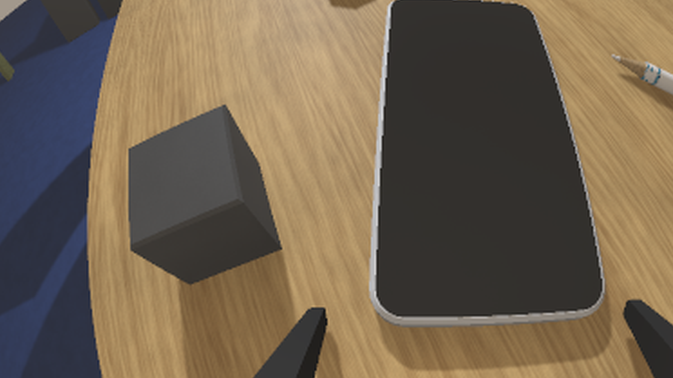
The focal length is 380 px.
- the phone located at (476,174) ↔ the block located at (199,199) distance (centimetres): 8.7
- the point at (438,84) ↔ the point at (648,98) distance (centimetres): 10.8
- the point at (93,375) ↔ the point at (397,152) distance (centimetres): 141.6
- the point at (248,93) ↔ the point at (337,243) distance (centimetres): 8.5
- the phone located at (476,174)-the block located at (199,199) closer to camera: block
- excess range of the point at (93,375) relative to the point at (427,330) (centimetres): 92.2
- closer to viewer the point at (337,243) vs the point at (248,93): point at (337,243)
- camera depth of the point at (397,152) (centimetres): 12.9
